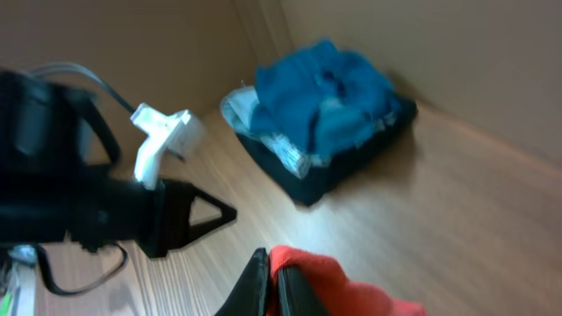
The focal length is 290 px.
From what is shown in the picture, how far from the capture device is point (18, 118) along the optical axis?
0.18 metres

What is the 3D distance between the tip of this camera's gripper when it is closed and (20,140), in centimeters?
19.3

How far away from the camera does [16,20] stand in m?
0.49

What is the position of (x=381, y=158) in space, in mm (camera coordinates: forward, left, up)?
(483, -175, -2)

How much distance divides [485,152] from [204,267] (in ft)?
1.56

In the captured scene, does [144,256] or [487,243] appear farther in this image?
[144,256]

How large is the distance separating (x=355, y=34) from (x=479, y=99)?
0.827 feet

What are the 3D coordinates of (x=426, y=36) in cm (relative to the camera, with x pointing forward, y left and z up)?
(42.0, -22.0, 17.9)

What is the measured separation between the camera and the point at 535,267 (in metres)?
0.33

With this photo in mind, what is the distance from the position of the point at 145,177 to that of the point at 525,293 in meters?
0.42

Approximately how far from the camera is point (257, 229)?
0.47 meters

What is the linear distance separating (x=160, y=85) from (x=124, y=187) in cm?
49.2

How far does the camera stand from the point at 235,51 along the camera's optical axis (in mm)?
725

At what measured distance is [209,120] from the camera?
713mm

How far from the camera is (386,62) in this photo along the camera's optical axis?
531 mm

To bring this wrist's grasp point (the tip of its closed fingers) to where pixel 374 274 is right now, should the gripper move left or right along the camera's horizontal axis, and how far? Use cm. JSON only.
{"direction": "right", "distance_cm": 12.7}

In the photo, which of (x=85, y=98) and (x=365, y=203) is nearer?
(x=85, y=98)

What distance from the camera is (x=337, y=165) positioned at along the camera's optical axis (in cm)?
46.4

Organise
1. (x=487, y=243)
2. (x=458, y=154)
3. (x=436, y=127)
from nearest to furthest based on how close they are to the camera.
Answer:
(x=487, y=243), (x=458, y=154), (x=436, y=127)

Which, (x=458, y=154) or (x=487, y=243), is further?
(x=458, y=154)

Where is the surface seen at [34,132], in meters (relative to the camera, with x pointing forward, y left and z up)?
(0.185, 0.160, 0.016)

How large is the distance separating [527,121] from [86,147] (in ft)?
1.67

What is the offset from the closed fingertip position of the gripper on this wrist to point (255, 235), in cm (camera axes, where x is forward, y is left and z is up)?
(37.3, 3.6, -9.4)

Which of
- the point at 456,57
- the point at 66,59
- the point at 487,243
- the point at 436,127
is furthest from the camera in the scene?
the point at 66,59

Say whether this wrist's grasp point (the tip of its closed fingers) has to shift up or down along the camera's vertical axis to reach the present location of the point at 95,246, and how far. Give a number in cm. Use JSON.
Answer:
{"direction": "down", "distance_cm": 3.6}

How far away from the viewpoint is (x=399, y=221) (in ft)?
1.34

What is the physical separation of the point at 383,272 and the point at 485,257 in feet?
0.40
